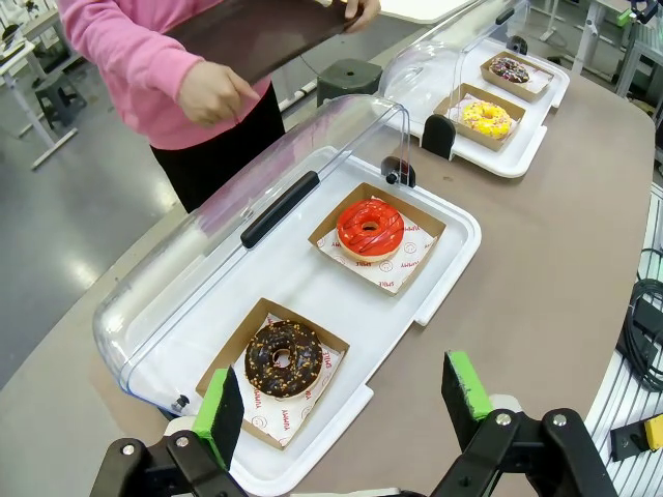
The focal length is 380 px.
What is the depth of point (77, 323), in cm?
152.3
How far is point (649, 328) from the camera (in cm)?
52.6
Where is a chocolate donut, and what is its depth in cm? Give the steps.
Location: (288, 335)
Endpoints: (283, 321), (283, 397)
Size in the image = 397 - 321 = 76 px
True size ≈ 8.9 cm
Depth = focal length · true size / size in the image = 380 · 8.9 / 76 = 44.5 cm
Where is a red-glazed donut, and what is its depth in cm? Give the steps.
Location: (369, 227)
Endpoints: (337, 230), (403, 230)
Size in the image = 403 - 337 = 66 px
True size ≈ 8.9 cm
Depth = focal length · true size / size in the image = 380 · 8.9 / 66 = 51.2 cm
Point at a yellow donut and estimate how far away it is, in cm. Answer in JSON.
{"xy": [487, 118], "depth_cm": 61.2}
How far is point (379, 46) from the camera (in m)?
2.56
